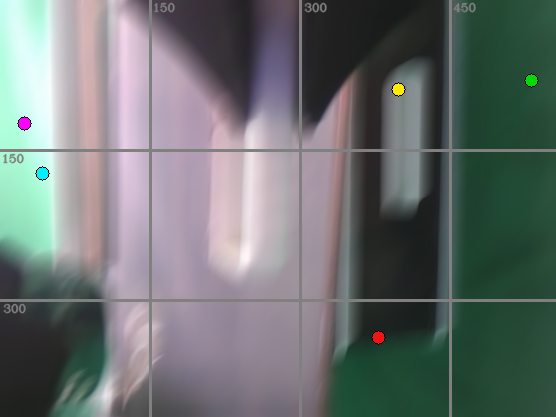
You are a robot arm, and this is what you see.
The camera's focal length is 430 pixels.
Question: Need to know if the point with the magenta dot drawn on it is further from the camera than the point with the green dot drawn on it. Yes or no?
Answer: Yes

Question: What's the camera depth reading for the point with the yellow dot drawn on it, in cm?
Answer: The camera is separated from the point with the yellow dot drawn on it by 29.6 cm.

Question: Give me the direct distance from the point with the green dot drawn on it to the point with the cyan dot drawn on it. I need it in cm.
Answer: The point with the green dot drawn on it and the point with the cyan dot drawn on it are 45.1 cm apart.

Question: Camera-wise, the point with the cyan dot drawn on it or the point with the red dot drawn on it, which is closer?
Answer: Of the two, the point with the cyan dot drawn on it and the point with the red dot drawn on it, the one nearest the camera is the point with the red dot drawn on it.

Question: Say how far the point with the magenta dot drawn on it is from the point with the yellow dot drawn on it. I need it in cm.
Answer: The segment joining the point with the magenta dot drawn on it and the point with the yellow dot drawn on it has a length of 38.1 cm.

